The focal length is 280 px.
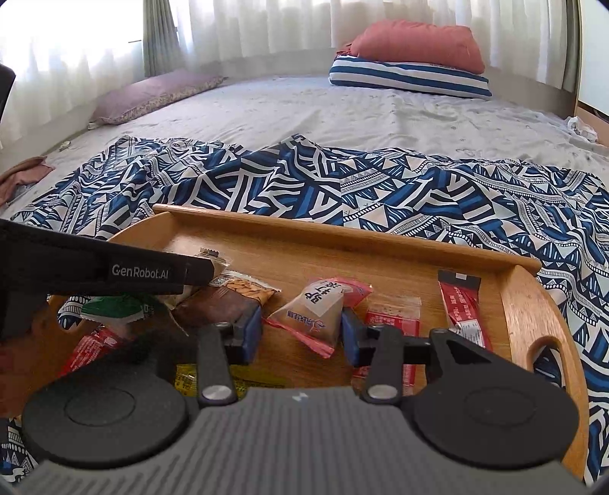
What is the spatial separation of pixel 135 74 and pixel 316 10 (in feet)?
3.38

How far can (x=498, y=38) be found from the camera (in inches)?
33.19

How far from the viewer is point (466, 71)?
812 mm

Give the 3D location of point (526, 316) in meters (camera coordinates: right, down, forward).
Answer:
(0.157, 0.051, 0.147)

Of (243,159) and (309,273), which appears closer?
(309,273)

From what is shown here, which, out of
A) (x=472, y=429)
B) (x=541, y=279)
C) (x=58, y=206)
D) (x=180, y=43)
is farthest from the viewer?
(x=180, y=43)

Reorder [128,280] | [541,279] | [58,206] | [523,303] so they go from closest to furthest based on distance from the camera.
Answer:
[128,280] < [523,303] < [541,279] < [58,206]

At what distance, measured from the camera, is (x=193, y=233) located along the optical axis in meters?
0.26

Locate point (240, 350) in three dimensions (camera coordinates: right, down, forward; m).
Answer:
(-0.020, 0.036, 0.089)

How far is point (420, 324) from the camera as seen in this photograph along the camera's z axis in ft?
0.55

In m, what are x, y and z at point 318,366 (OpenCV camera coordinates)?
(0.010, 0.070, 0.152)

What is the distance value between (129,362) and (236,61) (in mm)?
1674

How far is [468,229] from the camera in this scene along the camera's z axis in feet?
0.83

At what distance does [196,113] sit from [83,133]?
79.4 centimetres

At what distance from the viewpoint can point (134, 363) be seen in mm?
63

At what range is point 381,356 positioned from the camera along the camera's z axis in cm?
7.3

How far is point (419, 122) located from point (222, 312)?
22.58 inches

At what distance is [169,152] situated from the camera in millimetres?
448

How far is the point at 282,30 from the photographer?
116.7 centimetres

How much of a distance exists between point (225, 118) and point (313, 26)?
93.7 cm

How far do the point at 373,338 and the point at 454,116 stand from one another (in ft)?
2.35

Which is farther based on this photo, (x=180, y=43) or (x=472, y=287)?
(x=180, y=43)

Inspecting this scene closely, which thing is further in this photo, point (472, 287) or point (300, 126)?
point (300, 126)
